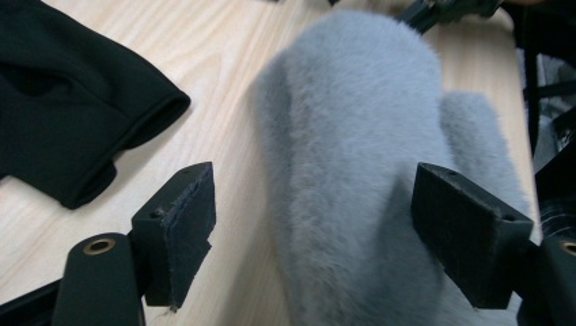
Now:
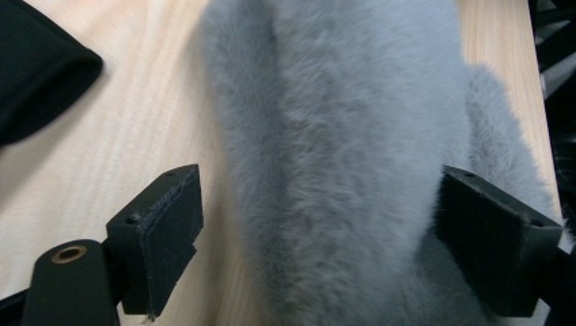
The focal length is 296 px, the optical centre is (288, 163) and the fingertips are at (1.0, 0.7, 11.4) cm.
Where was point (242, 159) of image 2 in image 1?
[275, 170]
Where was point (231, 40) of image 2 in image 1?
[275, 93]
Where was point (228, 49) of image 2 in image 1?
[273, 99]
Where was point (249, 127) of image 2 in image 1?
[281, 148]
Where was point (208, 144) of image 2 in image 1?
[255, 161]
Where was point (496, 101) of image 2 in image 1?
[490, 123]
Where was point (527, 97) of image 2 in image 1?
[515, 124]
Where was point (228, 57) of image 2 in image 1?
[272, 104]
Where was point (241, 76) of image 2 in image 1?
[279, 116]
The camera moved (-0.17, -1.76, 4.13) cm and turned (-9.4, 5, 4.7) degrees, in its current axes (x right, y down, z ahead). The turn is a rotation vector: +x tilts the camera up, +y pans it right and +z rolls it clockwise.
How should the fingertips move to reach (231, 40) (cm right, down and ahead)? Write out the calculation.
In image 1: (275, 93)
Lens distortion: small, but the shift is too small to rely on once the turn is undone
Estimated depth: about 12.9 cm
Right of the camera = (x - centre x) * depth / focal length = (231 - 288) * 12.9 / 296 = -2.5 cm
Down from the camera = (y - centre y) * depth / focal length = (40 - 163) * 12.9 / 296 = -5.4 cm
Offset = (right, down, depth) - fingertips = (-2.5, -5.4, 12.9) - (1.0, 0.7, 11.4) = (-3.5, -6.1, 1.5) cm
If I closed now, would that point be between the fingertips? no
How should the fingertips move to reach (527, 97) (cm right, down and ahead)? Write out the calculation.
In image 1: (515, 124)
Lens distortion: small
Without the rotation = (515, 124) rotated by (9.4, -5, -4.7) degrees = (479, 60)
Shift in x = 479 - 527 = -48 px
Pixels from centre = 479 - 288 = 191 px
Depth = (focal length * move right - pixels from centre * move ahead) / shift = (296 * (-0.17) - 191 * 4.13) / (-48) = (-50.32 - 788.83) / (-48) = -839.15 / (-48) = 17.5 cm
Right of the camera: about 14.3 cm
Down from the camera: about -4.0 cm
Offset = (right, down, depth) - fingertips = (14.3, -4.0, 17.5) - (1.0, 0.7, 11.4) = (13.3, -4.7, 6.1) cm
If I closed now, would that point be between the fingertips? no
